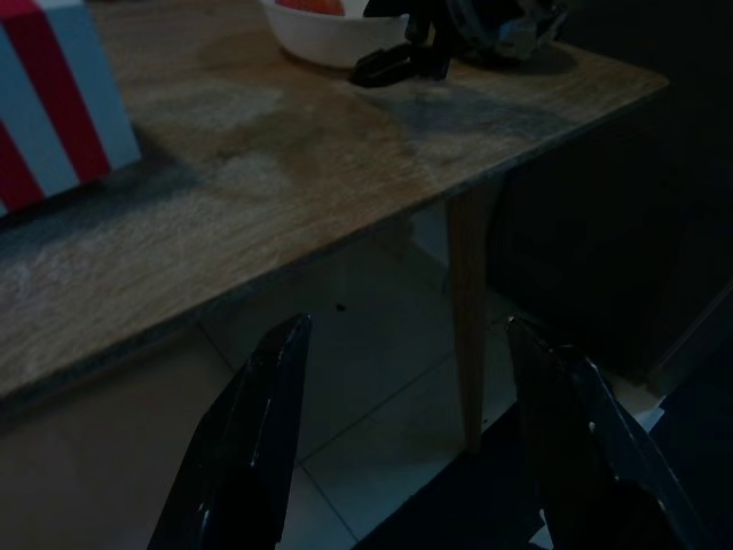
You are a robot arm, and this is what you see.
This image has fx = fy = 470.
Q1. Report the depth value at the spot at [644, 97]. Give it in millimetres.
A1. About 409 mm

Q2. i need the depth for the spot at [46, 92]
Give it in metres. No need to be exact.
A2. About 0.20 m

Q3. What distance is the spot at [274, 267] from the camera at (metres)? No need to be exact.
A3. About 0.21 m

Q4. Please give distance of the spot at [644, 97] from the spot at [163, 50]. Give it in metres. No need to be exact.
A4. About 0.43 m

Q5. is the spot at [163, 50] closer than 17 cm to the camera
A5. No

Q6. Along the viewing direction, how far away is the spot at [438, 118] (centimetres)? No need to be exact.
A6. About 34 cm

